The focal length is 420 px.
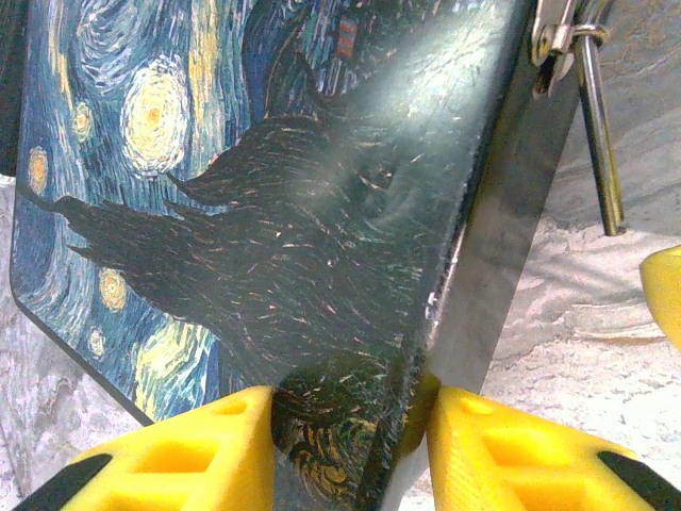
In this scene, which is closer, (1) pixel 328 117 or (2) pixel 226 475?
(2) pixel 226 475

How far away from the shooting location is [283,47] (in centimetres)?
8.6

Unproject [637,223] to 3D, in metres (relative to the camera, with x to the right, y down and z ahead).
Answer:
(0.088, -0.010, 0.124)

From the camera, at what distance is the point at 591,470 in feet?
0.190

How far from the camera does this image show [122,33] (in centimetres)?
11.8

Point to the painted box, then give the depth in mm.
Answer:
(267, 213), 91 mm

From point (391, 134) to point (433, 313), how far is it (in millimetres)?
32

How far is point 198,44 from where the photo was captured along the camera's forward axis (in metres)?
0.101

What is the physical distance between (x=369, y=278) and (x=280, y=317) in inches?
0.95

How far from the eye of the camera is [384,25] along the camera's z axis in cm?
7.3

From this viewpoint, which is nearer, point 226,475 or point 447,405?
point 226,475

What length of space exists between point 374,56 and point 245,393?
0.230 feet

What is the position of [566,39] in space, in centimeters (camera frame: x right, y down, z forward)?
(4.1, -4.0, 7.7)

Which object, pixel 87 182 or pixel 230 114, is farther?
pixel 87 182

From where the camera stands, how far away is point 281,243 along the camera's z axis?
89 mm

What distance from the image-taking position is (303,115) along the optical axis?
0.278 ft

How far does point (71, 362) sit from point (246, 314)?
0.308m

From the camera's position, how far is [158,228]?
0.114 metres
